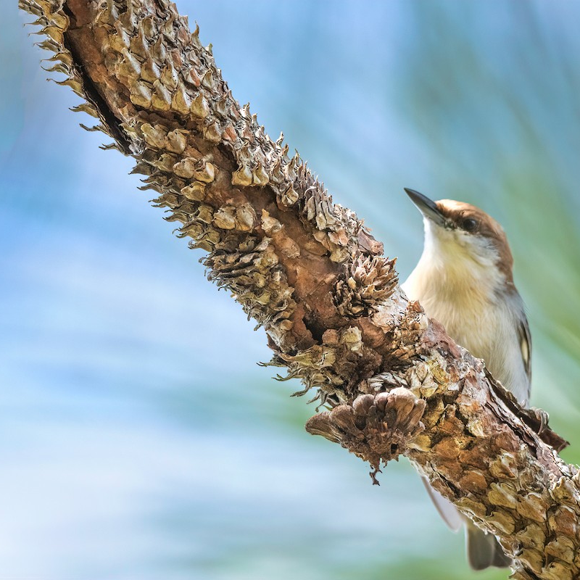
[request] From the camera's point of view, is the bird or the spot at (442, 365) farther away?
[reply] The bird.
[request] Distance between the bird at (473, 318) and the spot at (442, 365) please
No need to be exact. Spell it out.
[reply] Eight centimetres.
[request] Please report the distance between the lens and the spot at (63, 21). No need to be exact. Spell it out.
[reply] Eleven centimetres.
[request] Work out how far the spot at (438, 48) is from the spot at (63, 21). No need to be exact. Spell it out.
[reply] Thirteen centimetres.
